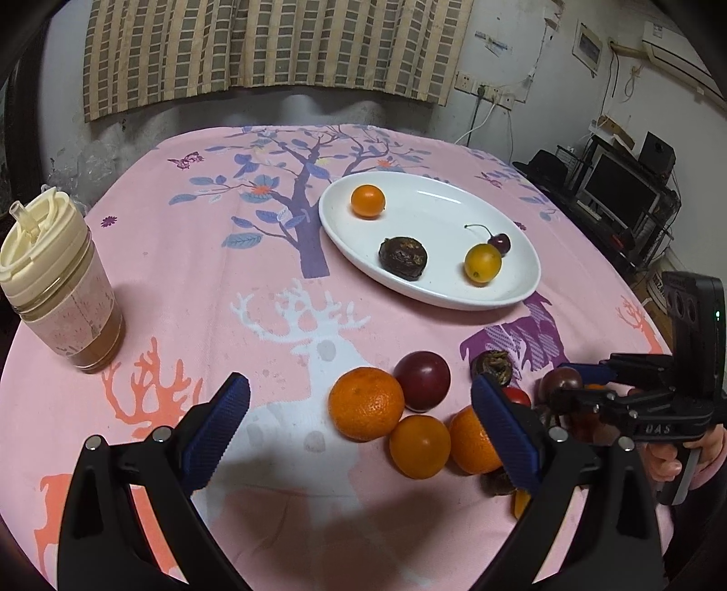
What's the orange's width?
approximately 4.3cm
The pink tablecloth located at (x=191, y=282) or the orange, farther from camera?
the pink tablecloth
